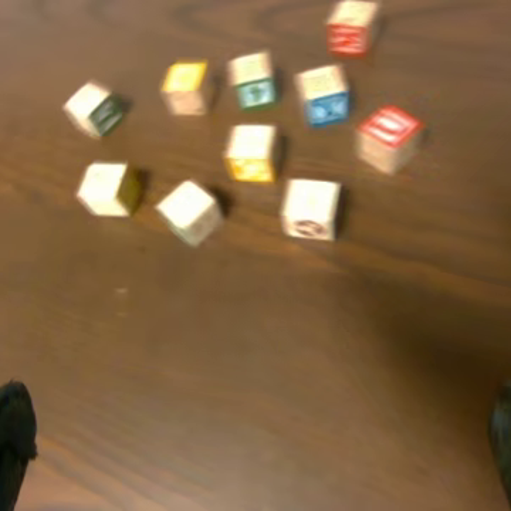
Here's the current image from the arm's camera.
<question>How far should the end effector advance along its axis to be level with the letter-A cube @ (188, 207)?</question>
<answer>230 millimetres ahead.</answer>
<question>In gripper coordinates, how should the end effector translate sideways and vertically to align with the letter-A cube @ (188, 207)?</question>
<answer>It's 47 millimetres left and 32 millimetres down.</answer>
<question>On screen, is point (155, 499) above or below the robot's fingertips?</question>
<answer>In the photo, point (155, 499) is below the robot's fingertips.</answer>
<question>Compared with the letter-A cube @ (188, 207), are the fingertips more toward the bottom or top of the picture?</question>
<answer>The fingertips are closer to the bottom edge than the letter-A cube @ (188, 207).</answer>
